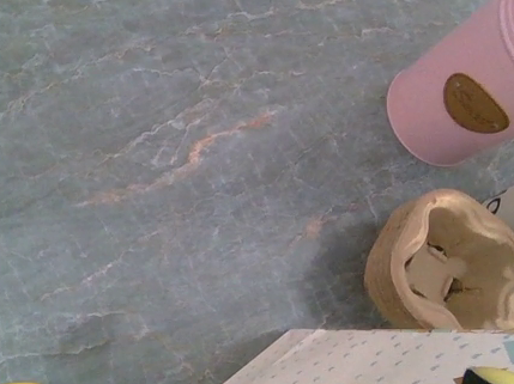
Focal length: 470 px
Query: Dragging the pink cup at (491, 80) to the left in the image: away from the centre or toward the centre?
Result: toward the centre
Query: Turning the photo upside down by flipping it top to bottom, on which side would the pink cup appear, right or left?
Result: right
